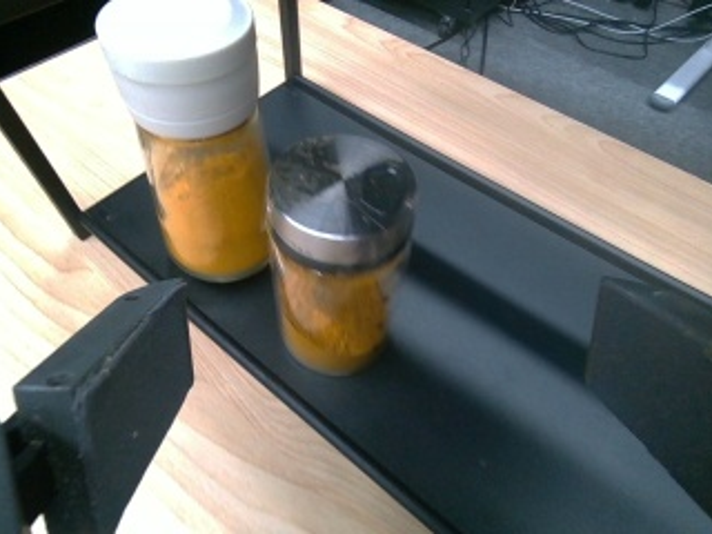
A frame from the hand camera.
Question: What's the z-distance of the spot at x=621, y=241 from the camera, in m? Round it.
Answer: 0.33 m

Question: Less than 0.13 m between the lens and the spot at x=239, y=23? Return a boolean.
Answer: false

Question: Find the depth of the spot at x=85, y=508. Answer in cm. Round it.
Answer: 6 cm

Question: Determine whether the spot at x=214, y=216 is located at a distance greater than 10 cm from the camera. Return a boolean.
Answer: true

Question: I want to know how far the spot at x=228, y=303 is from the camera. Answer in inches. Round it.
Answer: 11 in

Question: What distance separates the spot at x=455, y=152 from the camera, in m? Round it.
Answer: 0.38 m

